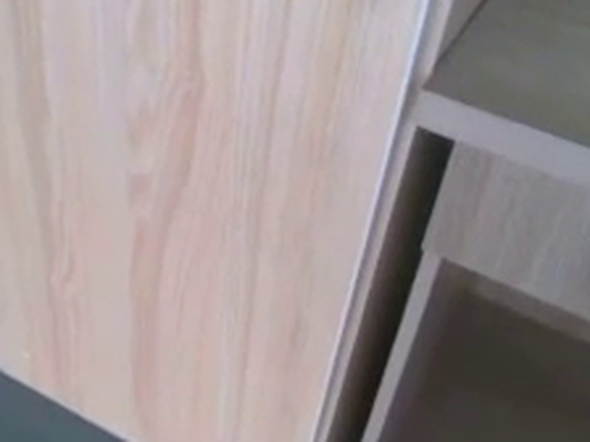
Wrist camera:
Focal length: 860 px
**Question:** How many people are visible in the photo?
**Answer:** There are no people visible in the photo.

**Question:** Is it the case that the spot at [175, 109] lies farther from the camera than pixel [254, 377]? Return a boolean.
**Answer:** False

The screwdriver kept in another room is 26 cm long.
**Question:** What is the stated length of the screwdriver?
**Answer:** 26 cm

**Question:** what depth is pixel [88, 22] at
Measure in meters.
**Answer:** Approximately 0.637m.

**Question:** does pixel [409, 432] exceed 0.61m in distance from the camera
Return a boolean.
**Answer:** True

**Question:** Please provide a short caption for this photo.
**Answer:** Close-up of wood-grain furniture

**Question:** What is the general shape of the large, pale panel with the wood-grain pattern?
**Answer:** Flat, with straight edges

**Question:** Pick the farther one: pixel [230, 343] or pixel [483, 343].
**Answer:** Pixel [483, 343].

